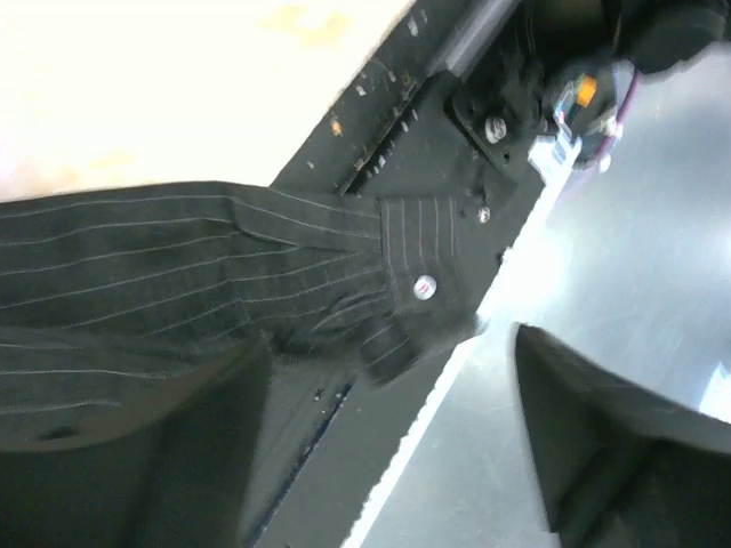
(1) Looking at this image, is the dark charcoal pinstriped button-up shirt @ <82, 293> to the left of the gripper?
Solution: Yes
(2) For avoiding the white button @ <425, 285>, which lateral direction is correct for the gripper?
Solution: Left
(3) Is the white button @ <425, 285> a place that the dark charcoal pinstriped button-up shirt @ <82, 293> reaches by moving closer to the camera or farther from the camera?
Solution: Farther
